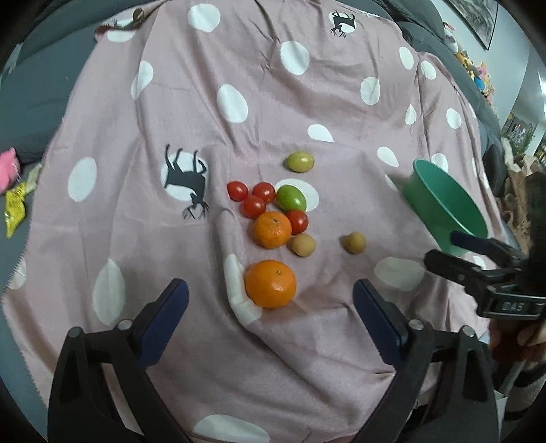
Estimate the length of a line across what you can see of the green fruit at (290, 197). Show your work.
Physical span ≈ 3.8 cm
Opposite edges: (276, 197), (305, 198)
Span in pixels = √((305 - 276)² + (198 - 197)²) = 29 px
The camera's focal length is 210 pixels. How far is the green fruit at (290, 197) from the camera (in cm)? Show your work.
Distance = focal length × physical span / span in pixels = 210 × 3.8 / 29 = 27.5 cm
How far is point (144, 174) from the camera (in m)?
0.23
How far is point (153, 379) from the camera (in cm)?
11.7
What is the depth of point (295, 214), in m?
0.25
